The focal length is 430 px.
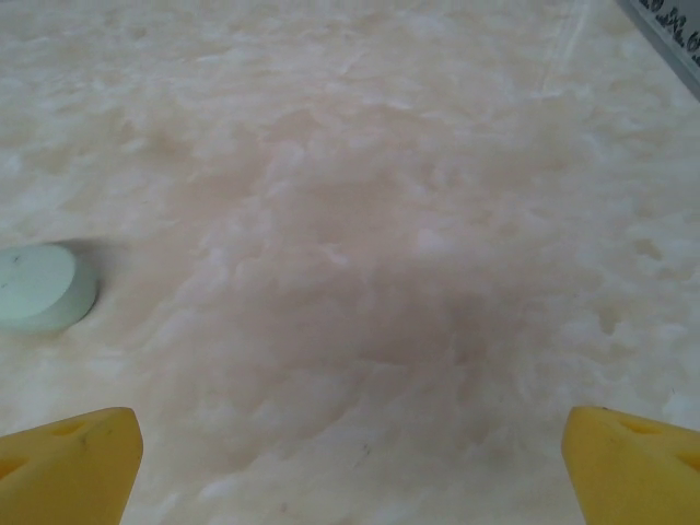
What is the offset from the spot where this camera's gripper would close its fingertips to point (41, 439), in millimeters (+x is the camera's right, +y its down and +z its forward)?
(-55, -5, -18)

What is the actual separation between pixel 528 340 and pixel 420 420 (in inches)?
2.45

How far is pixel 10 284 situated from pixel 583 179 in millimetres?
298

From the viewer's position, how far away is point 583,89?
277 millimetres

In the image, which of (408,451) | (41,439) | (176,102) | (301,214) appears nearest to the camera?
(41,439)

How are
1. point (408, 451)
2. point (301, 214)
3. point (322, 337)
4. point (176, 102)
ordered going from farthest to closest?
point (176, 102)
point (301, 214)
point (322, 337)
point (408, 451)

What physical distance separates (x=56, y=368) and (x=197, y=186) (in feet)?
0.397

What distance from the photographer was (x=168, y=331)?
0.211m

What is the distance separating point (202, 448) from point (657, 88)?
13.23 inches

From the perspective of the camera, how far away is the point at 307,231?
0.235m

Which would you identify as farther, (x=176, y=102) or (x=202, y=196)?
(x=176, y=102)

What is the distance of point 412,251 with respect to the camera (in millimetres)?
224

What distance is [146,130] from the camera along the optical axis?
28.6cm

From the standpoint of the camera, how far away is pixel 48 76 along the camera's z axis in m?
0.325

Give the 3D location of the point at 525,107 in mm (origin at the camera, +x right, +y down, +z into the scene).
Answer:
(112, -102, 272)

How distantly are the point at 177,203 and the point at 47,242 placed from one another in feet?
0.250

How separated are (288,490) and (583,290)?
0.162 m

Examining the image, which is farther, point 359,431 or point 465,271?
point 465,271

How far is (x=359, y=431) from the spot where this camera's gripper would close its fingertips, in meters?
0.094

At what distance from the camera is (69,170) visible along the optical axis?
0.272 metres

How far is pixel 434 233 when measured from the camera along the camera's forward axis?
229 millimetres

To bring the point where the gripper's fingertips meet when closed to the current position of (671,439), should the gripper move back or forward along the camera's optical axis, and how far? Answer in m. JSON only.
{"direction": "back", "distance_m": 0.019}

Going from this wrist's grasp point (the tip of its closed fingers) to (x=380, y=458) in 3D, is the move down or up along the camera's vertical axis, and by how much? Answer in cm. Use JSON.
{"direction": "down", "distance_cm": 4.3}

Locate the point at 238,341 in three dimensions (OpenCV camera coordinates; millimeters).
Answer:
(-53, 36, 205)

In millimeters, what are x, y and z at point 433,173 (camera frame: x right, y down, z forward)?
(48, -54, 250)

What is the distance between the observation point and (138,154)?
275mm

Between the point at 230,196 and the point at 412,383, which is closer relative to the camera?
the point at 412,383
